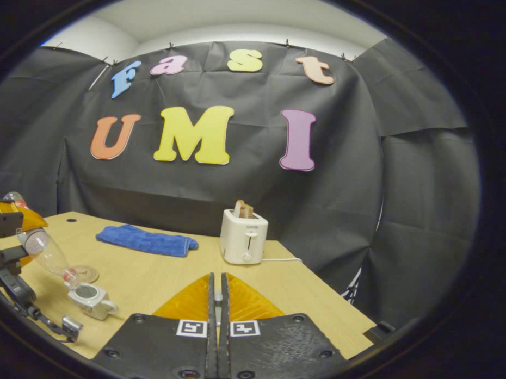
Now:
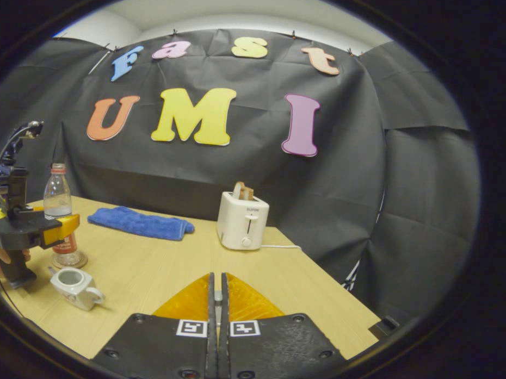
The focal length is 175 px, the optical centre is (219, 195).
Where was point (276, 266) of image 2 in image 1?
[276, 279]
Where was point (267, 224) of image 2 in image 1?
[268, 239]
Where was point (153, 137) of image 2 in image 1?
[155, 157]
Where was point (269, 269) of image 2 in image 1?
[268, 282]
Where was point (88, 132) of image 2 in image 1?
[92, 151]
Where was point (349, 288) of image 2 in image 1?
[352, 295]
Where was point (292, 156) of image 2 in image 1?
[291, 172]
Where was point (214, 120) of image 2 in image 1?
[213, 140]
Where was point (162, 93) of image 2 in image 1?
[162, 112]
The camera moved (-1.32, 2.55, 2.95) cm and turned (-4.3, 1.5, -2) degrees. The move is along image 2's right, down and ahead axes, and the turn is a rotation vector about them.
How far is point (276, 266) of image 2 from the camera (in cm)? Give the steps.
Match in image 1: (276, 279)
Lens distortion: too large to triangulate
Depth by eye ≈ 42.0 cm
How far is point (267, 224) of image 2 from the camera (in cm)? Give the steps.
Match in image 1: (268, 239)
Lens distortion: too large to triangulate
Depth by eye ≈ 75.0 cm
